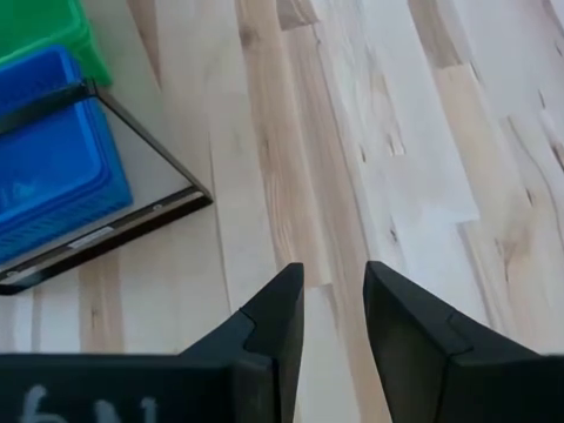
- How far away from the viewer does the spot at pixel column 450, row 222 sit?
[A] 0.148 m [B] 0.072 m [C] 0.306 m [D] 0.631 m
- C
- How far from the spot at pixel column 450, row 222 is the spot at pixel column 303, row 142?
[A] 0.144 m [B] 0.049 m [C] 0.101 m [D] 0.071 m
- A
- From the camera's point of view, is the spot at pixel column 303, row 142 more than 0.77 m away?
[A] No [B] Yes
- A
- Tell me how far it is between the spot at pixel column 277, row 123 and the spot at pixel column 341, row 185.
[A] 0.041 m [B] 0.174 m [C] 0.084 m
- C
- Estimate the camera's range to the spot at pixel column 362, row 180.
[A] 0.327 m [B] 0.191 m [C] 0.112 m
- A
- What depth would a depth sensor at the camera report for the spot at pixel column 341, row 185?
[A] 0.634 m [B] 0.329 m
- B
